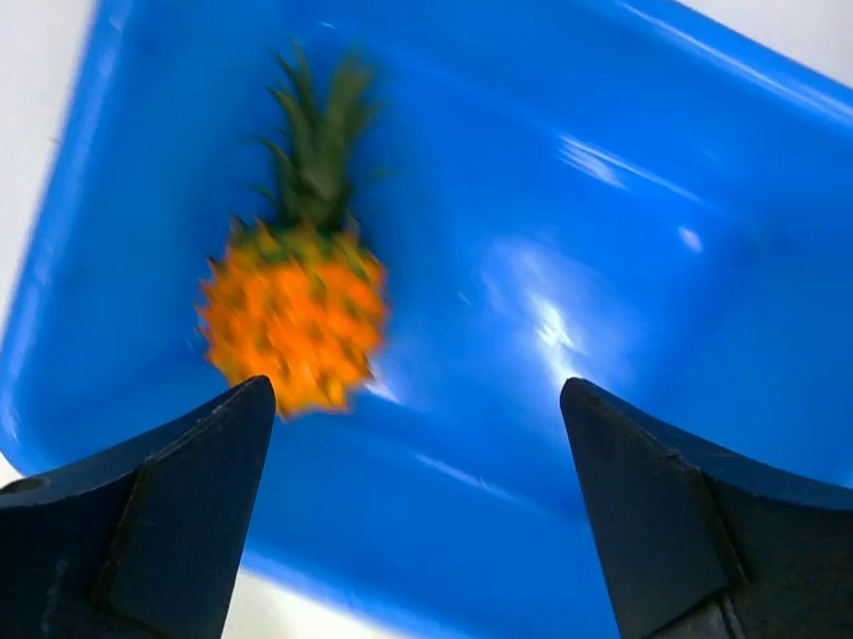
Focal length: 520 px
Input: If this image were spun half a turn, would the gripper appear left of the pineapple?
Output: yes
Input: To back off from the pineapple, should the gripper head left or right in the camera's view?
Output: right
